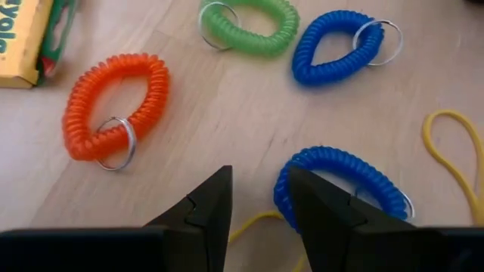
If the camera were pointing due north, would the green coil at pixel column 254, row 44 be east or west of the orange coil at pixel column 89, row 146?

east

If the green coil at pixel column 254, row 44 were moved to the other side of the orange coil at pixel column 89, row 146, which way would it travel in the picture, left or right?

left

Going by the picture, should the blue coil at pixel column 340, row 21 be shifted left or right to make it more off-centre?

right

